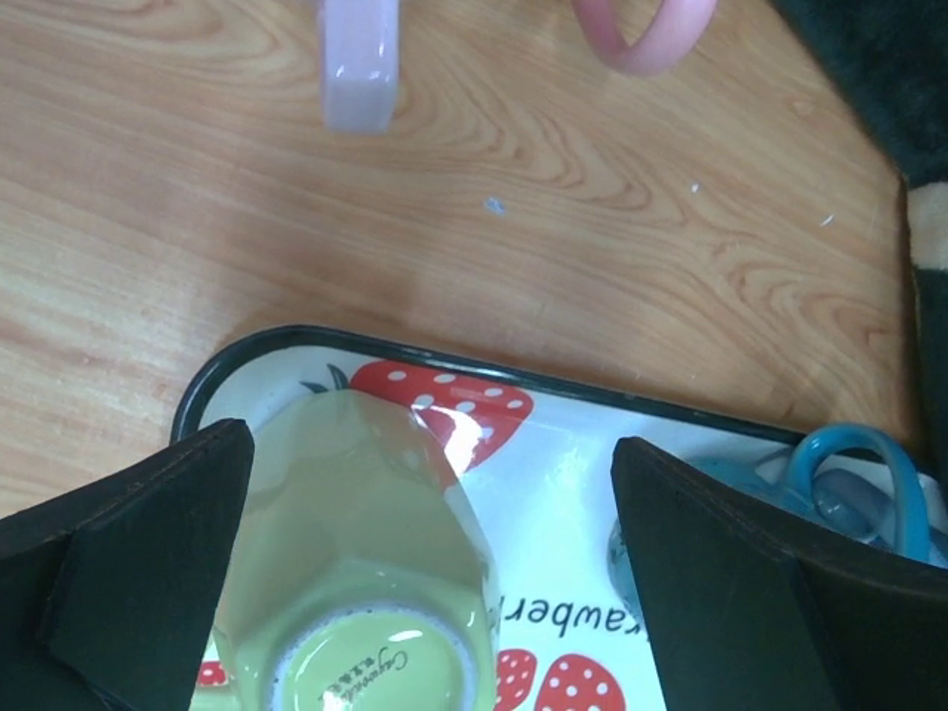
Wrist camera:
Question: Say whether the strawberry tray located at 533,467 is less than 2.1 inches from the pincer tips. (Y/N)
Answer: N

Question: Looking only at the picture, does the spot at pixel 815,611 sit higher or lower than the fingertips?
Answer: lower

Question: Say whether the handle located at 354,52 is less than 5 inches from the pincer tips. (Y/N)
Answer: Y

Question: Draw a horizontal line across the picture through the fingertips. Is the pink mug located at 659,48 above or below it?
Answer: above

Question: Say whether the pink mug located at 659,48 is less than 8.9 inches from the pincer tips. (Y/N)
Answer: Y

